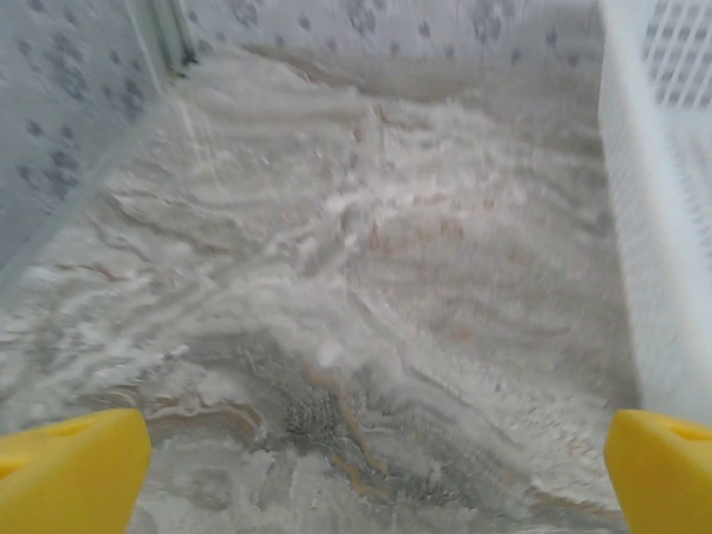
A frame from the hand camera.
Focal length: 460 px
* **end effector advance needed to reach the white basket at (670, 87):** 29.0 cm
* **side offset from the gripper to the white basket at (670, 87):** 21.6 cm to the right
* **up-down alignment to the white basket at (670, 87), tool frame:** 4.4 cm up
